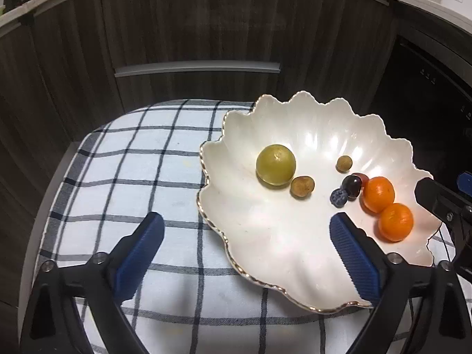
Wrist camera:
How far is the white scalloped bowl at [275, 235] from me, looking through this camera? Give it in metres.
Approx. 0.213 metres.
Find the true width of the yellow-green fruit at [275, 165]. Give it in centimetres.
Approx. 4.6 centimetres.
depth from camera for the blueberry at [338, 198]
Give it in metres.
Approx. 0.234 metres.
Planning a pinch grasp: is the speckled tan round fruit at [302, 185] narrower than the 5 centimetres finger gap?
Yep.
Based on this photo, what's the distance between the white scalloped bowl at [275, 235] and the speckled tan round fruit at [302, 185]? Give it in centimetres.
Approx. 6.4 centimetres.
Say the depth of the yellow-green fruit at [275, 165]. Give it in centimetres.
Approx. 23.3 centimetres.
